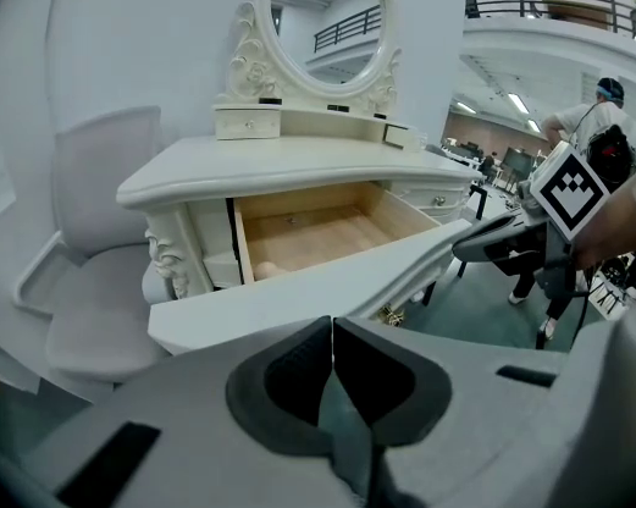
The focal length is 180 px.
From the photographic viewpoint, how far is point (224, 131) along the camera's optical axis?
380mm

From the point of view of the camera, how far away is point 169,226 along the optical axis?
23.1 cm

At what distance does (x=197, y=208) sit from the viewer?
252mm

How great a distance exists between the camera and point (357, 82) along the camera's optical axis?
0.495m

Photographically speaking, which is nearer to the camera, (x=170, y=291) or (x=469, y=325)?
(x=170, y=291)

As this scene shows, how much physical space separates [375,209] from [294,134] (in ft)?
1.256

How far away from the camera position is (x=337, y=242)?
1.140 feet

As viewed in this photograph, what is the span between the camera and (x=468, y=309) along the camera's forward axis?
3.113 feet

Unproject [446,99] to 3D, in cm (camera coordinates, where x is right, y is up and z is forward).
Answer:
(71.4, 84.7, 66.7)

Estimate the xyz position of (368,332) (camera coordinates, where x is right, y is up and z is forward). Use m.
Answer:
(0.025, -0.040, 0.089)

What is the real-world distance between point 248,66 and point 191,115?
0.747ft

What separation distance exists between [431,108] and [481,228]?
949 mm

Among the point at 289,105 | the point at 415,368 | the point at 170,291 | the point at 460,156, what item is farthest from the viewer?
the point at 460,156

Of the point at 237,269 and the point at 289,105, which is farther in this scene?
the point at 289,105

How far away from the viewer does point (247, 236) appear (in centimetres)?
33.4

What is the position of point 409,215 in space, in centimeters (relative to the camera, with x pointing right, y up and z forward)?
(18.1, 7.4, 33.2)

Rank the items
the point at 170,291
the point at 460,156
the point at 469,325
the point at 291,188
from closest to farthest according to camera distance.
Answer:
the point at 291,188
the point at 170,291
the point at 469,325
the point at 460,156

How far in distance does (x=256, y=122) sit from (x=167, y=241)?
0.360 m

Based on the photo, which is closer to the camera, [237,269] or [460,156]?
[237,269]

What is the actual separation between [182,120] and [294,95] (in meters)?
0.365

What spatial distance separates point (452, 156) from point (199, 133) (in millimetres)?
6555

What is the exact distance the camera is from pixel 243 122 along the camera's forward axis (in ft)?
1.239

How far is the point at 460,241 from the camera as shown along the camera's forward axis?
0.212m
